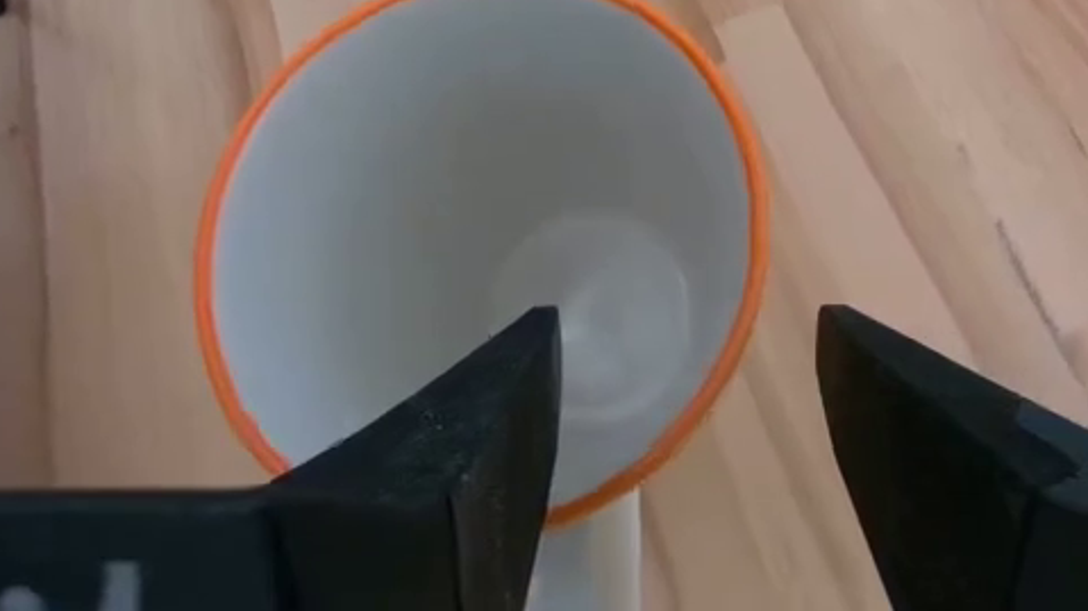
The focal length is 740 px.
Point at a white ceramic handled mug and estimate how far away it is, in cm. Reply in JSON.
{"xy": [489, 164], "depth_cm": 14.4}
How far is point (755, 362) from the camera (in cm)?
19.8
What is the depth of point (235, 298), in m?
0.11
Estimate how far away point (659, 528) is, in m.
0.19
